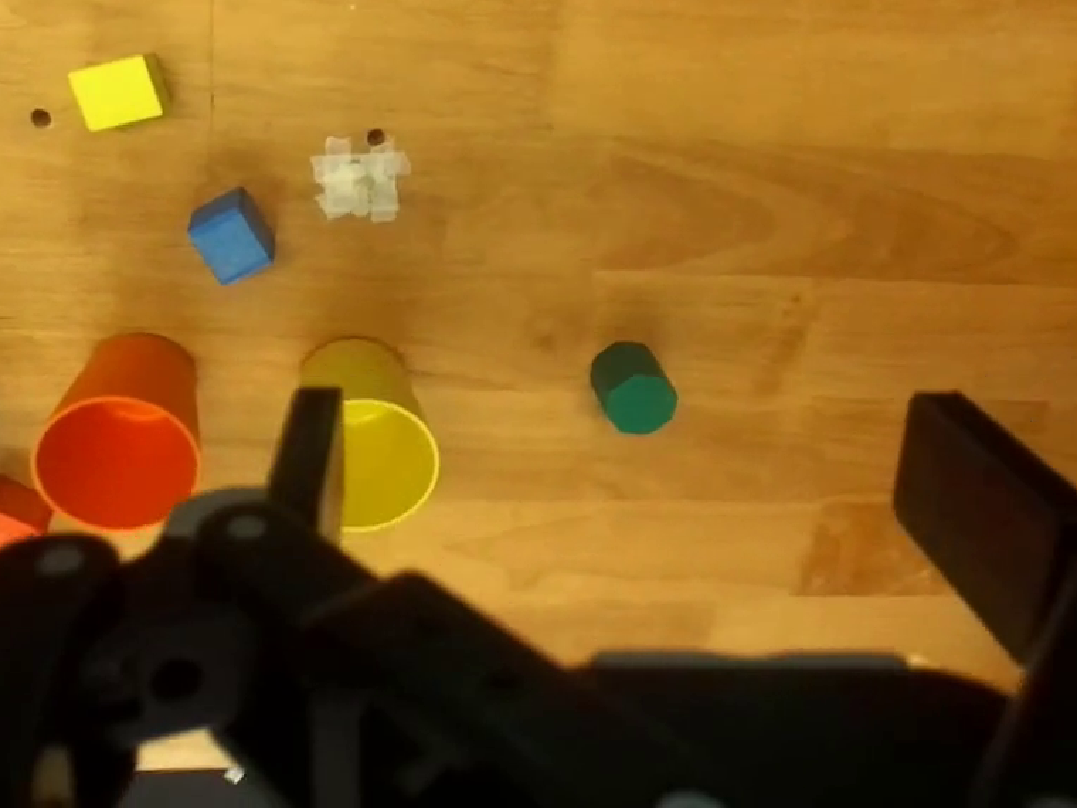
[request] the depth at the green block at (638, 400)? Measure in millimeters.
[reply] 547
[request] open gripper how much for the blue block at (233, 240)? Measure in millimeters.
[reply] 36
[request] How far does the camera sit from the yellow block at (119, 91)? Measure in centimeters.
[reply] 46.5
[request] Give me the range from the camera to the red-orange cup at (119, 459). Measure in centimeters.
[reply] 53.6
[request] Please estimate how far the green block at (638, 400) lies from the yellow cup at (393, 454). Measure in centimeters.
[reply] 13.2
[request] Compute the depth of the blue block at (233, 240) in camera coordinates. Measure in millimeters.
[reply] 499
